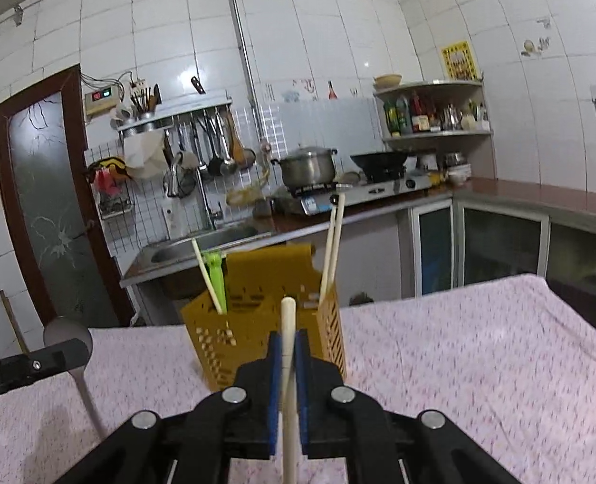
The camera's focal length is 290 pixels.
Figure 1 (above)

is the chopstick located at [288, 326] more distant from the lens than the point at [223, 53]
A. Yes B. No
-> B.
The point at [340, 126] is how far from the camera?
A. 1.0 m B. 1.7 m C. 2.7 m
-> B.
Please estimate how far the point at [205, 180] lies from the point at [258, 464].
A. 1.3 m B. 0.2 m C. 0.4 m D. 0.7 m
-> A.
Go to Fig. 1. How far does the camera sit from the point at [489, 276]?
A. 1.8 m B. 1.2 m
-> B.
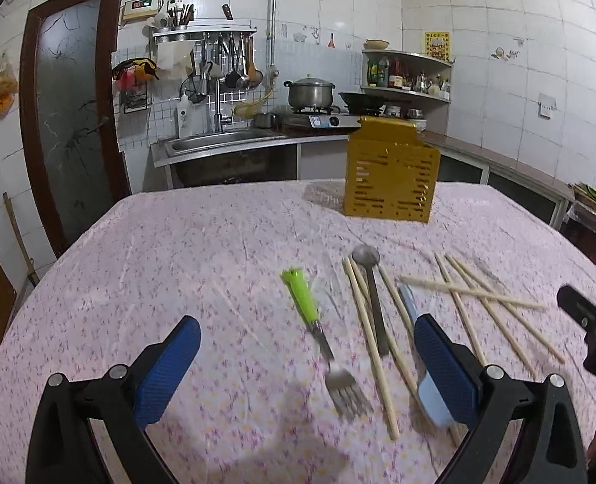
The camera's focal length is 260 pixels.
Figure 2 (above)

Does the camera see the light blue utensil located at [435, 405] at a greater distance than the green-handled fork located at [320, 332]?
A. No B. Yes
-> A.
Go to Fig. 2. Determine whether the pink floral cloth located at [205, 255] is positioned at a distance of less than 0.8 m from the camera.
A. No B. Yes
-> B.
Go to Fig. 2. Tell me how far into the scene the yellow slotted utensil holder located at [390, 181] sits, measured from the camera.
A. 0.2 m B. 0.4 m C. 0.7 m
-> B.
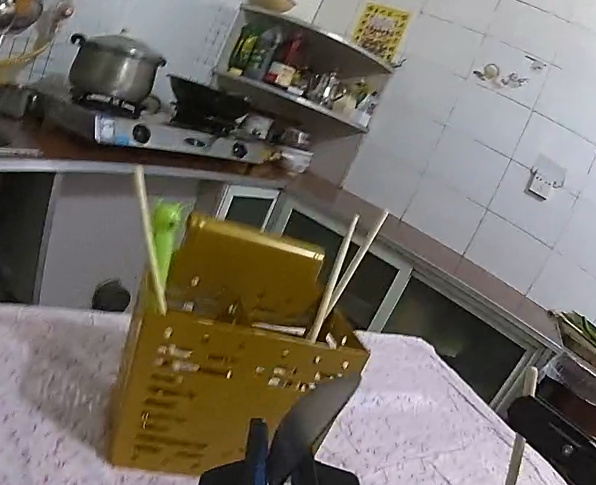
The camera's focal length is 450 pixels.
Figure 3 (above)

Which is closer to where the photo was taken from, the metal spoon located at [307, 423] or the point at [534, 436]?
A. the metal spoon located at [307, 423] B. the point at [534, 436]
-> A.
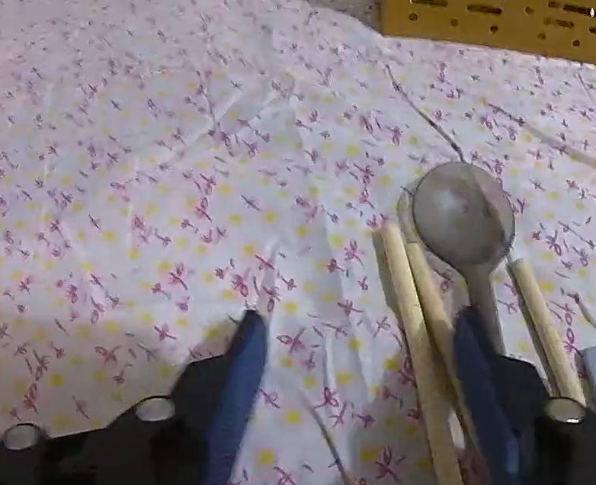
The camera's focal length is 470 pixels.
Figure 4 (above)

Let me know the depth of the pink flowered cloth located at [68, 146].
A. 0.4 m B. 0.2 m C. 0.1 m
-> B.
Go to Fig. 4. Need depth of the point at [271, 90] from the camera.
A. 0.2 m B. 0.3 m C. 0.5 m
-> A.
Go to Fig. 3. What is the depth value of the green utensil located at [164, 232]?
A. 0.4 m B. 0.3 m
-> B.
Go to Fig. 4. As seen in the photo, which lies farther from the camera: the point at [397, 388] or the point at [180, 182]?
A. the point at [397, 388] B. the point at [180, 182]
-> B.
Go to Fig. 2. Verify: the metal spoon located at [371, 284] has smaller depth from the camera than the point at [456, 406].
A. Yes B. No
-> B.
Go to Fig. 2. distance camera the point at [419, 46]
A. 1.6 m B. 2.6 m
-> A.
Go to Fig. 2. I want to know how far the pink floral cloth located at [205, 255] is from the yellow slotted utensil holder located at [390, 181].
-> 0.3 m
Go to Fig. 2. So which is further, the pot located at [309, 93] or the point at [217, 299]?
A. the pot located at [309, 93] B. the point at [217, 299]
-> A.
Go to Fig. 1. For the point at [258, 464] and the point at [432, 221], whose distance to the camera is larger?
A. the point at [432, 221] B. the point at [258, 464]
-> A.
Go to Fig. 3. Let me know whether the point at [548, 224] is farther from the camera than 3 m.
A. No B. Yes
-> A.
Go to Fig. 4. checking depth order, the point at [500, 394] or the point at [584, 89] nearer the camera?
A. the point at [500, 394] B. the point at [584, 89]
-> A.
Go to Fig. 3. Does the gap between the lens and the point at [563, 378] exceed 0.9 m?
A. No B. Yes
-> B.
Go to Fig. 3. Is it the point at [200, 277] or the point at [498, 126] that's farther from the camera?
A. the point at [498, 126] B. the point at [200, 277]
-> A.
